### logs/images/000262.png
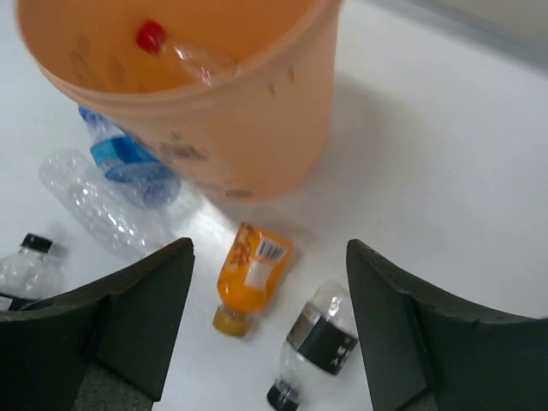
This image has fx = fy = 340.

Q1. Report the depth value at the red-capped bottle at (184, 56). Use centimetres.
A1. 36.9

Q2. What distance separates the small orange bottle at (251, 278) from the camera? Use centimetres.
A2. 33.6

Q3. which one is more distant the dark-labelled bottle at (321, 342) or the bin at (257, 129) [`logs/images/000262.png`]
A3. dark-labelled bottle

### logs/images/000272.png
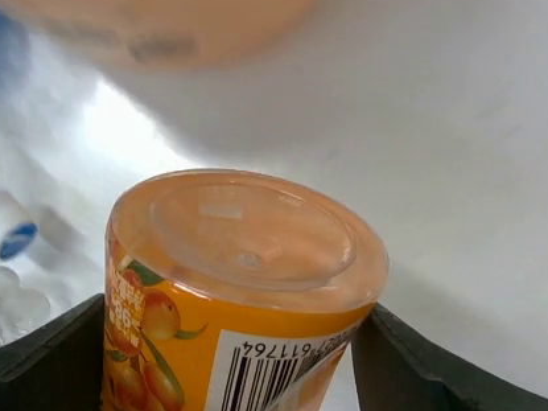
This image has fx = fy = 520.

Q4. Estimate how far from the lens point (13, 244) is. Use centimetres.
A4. 25.4

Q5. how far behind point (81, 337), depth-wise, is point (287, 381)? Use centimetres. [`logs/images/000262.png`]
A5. 28.9

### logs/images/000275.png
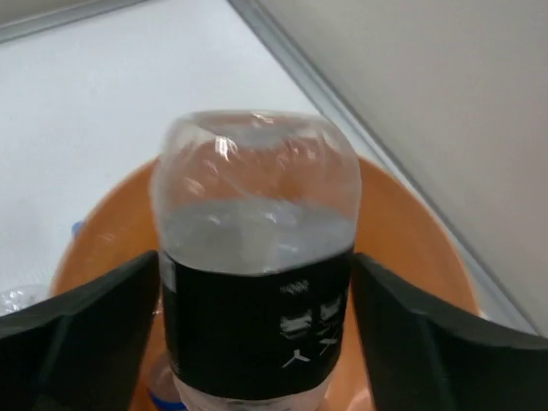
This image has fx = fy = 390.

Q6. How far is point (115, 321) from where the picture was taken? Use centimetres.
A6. 10.5

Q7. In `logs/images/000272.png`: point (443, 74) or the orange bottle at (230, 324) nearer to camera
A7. orange bottle at (230, 324)

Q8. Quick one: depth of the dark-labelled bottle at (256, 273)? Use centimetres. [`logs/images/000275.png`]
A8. 11.6

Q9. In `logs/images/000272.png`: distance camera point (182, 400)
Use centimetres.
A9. 10.6

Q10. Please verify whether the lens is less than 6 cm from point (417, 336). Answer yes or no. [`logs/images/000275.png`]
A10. no

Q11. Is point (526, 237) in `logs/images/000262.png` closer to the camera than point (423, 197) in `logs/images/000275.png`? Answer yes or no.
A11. yes

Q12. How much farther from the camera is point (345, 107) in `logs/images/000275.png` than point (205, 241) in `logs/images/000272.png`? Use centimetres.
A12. 48.3

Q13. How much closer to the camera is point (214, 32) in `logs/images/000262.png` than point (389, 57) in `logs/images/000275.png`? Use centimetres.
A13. 10.1

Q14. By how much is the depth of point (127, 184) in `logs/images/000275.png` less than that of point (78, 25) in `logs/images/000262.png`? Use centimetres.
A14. 4.4

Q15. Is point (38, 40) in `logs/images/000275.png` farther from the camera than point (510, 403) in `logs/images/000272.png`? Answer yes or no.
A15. yes

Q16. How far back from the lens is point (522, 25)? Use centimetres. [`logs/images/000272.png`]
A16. 26.5

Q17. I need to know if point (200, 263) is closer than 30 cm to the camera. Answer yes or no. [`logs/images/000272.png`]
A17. yes

